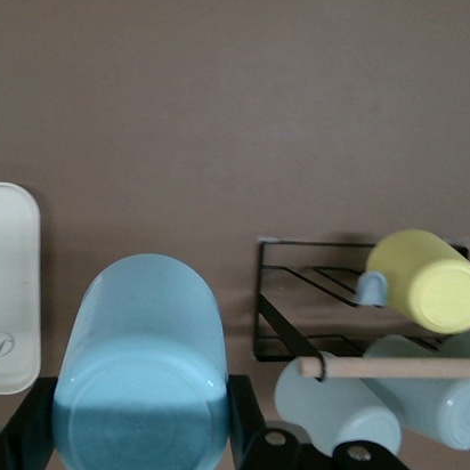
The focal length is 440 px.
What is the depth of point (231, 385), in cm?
14.6
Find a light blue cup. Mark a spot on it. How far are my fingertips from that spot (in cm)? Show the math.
Where the fingertips would meet: pixel (143, 395), depth: about 16.4 cm
Light blue cup: pixel (140, 403), depth: about 12.8 cm
Ahead = object depth - fingertip depth = 12.8 - 16.4 = -3.6 cm
Right of the fingertips: about 0.1 cm
Down from the fingertips: about -1.1 cm
Distance = sqrt(ahead^2 + right^2 + down^2) = sqrt((-3.6)^2 + 0.1^2 + (-1.1)^2) = 3.8 cm
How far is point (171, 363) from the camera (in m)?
0.128
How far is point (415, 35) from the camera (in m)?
0.453
